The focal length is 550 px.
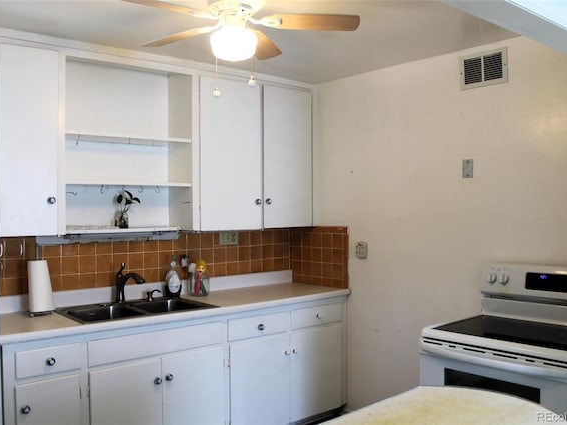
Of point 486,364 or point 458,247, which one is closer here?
point 486,364

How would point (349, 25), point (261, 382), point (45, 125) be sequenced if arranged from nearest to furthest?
point (349, 25), point (45, 125), point (261, 382)

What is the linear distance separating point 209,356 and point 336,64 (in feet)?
5.96

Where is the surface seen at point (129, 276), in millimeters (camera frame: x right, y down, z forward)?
(-866, 361, 3104)

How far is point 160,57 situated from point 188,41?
0.33m

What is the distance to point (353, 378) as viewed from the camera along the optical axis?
11.6ft

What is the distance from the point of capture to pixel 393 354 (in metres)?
3.31

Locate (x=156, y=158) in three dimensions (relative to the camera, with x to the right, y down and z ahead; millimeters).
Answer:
(-771, -330, 3353)

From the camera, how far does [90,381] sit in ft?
8.31

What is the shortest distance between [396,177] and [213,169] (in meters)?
1.09

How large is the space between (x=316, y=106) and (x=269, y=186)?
69 centimetres

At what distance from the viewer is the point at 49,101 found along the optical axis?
2.69 meters

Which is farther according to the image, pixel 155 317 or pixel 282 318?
pixel 282 318

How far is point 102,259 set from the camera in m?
3.15

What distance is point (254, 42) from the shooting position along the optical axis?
201 centimetres

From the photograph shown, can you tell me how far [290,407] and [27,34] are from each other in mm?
2469

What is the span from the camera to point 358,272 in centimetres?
353

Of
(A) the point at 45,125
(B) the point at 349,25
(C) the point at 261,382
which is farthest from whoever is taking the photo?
(C) the point at 261,382

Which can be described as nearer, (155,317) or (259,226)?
(155,317)

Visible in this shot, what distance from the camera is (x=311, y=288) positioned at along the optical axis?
367cm

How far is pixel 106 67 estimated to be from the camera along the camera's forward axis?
3.11 metres

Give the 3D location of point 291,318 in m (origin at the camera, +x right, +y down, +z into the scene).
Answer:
(0.05, 0.64, 3.32)

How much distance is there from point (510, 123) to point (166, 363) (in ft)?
6.92
